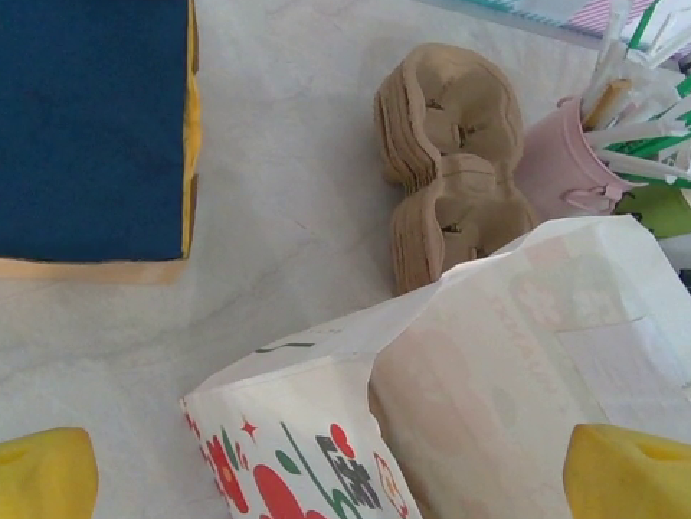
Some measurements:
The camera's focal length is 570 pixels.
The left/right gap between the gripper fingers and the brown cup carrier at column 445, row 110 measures 4.1 inches right.
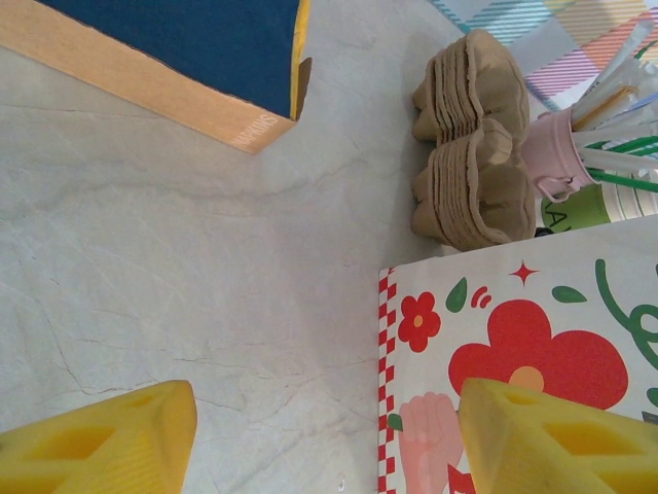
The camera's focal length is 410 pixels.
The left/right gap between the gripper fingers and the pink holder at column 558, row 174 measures 10.2 inches right.
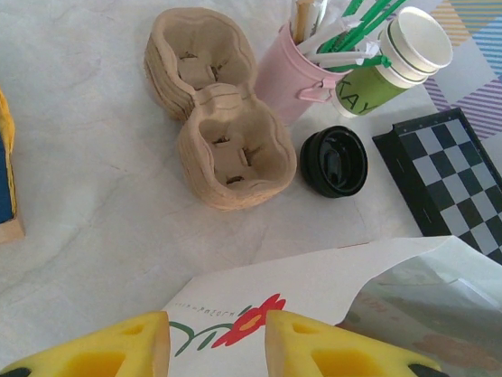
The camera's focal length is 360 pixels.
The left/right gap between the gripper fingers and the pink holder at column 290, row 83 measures 3.5 inches right.
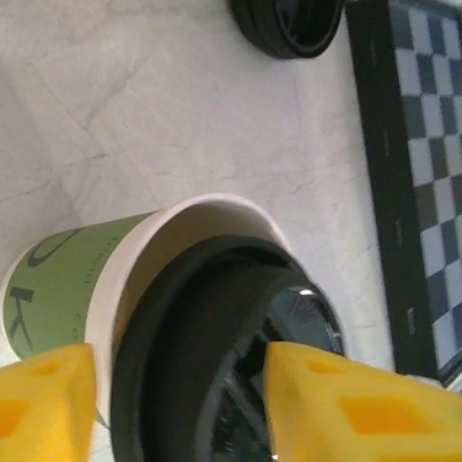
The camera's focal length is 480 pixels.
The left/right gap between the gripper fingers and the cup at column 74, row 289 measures 1.3 inches left.
